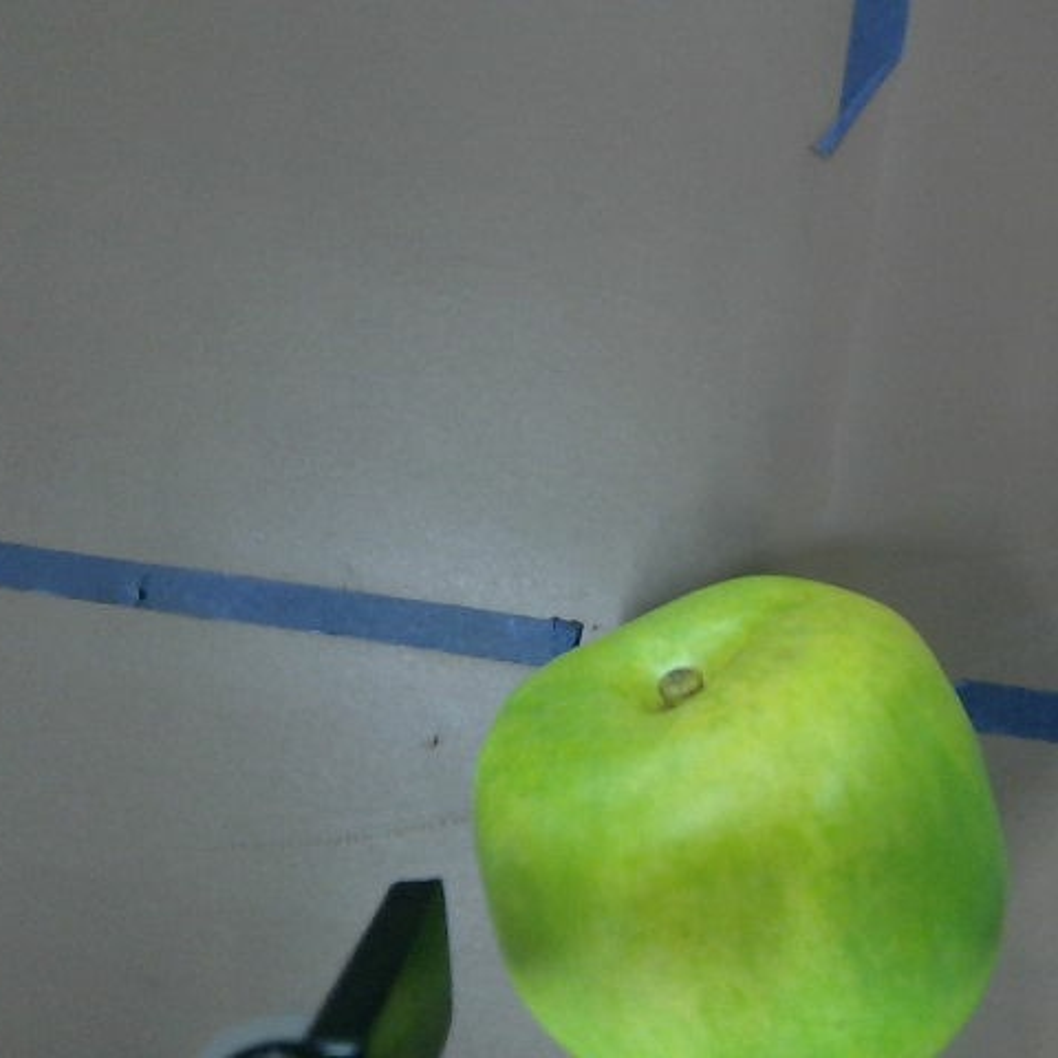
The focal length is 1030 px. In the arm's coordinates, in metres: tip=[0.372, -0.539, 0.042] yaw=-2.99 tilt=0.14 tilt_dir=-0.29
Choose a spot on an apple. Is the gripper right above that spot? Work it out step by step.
Apple: at (743, 849)
Where the gripper would land: (752, 898)
Error right in the picture ≈ 0.001 m
Error up in the picture ≈ 0.020 m
Picture right, in the arm's axes = (cos(yaw), sin(yaw)) = (cos(-2.99), sin(-2.99)) = (-0.989, -0.151)
Picture up, in the arm's axes = (-sin(yaw), cos(yaw)) = (0.151, -0.989)
Move = error right × picture right + error up × picture up = 0.001 × (-0.989, -0.151) + 0.020 × (0.151, -0.989) = (0.002, -0.020) m
Goal = tip + move = (0.372, -0.539) + (0.002, -0.020) = (0.374, -0.559) m
Length of the move = √(0.002² + (-0.020)²) = 0.02010 m
Lined up (within 0.02 m)? 0.02010 ≥ 0.02, so no
